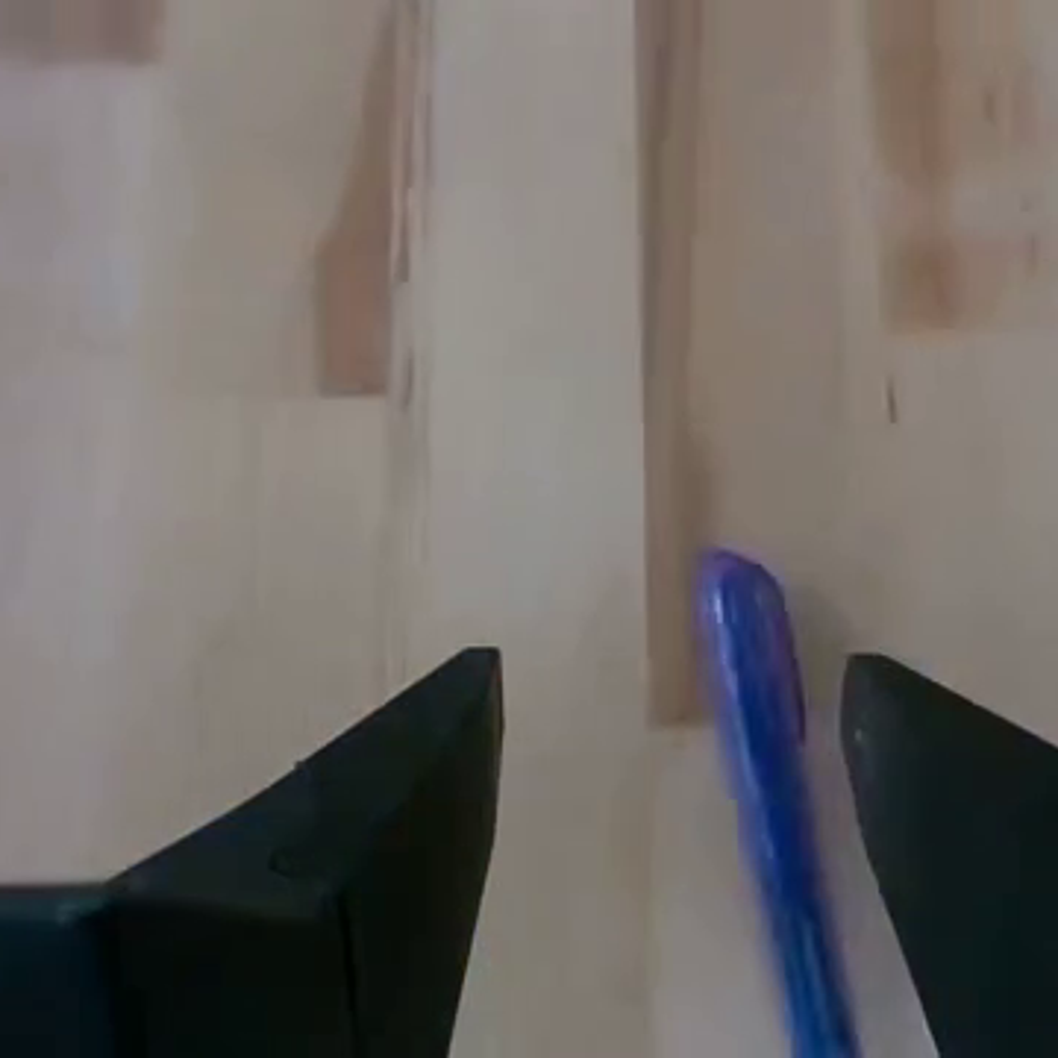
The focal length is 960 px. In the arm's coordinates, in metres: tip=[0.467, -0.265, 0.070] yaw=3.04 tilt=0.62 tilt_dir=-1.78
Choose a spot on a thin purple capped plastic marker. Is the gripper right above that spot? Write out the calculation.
Thin purple capped plastic marker: pixel (759, 747)
Going straight down, the gripper lands at: (646, 730)
Gap right in the image ~ 0.016 m
Gap up in the image ~ -0.003 m
Image right, in the arm's axes = (cos(yaw), sin(yaw)) = (cos(3.04), sin(3.04)) = (-0.995, 0.101)
Image up, in the arm's axes = (-sin(yaw), cos(yaw)) = (-0.101, -0.995)
Move = gap right * image right + gap up * image up = 0.016 * (-0.995, 0.101) + (-0.003) * (-0.101, -0.995) = (-0.016, 0.005) m
Goal = tip + move = (0.467, -0.265) + (-0.016, 0.005) = (0.451, -0.260) m
Length of the move = sqrt((-0.016)**2 + 0.005**2) = 0.017 m
Lined up (within 0.02 m)? 0.017 < 0.02, so yes
